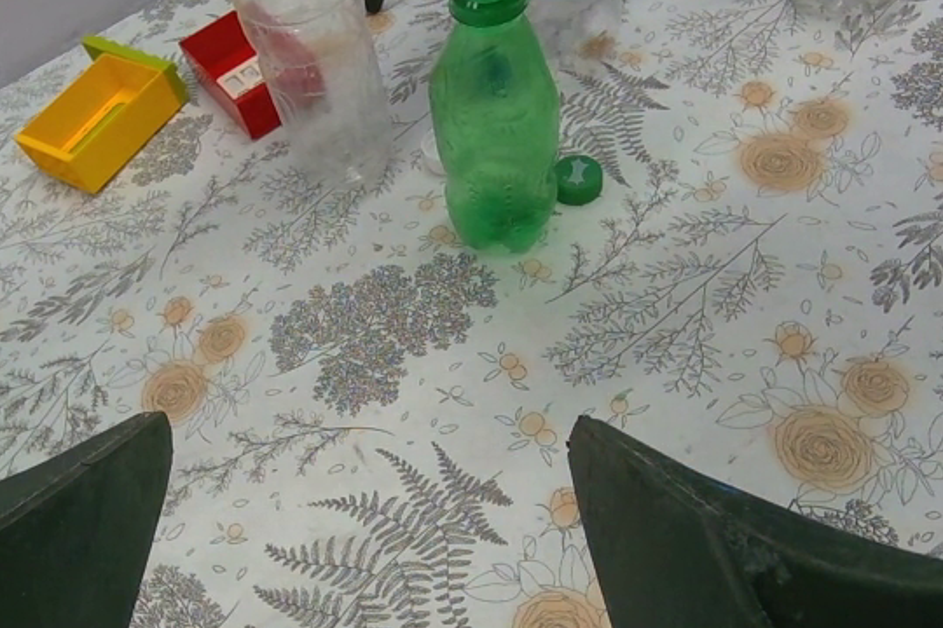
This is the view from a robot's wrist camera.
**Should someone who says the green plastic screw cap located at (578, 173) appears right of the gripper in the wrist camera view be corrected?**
no

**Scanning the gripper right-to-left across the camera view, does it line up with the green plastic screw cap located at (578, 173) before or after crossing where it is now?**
before

